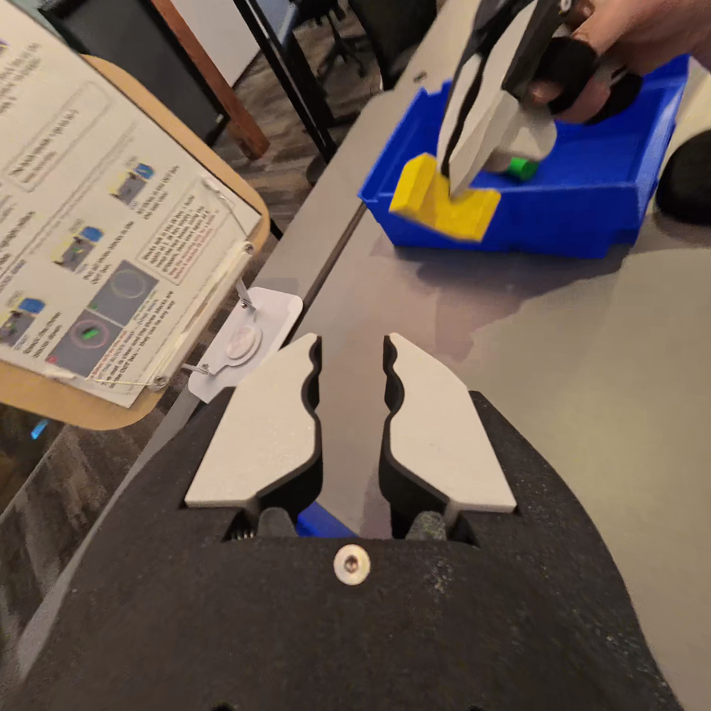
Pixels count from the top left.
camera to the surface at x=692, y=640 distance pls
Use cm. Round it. 19 cm from the camera.
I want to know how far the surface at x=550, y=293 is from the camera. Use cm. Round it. Maybe 33 cm.
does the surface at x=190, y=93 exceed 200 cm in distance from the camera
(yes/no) no
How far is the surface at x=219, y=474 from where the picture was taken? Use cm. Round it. 7 cm from the camera.
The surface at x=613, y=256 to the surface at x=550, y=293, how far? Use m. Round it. Close to 0.07 m.
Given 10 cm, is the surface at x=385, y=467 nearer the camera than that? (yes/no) yes
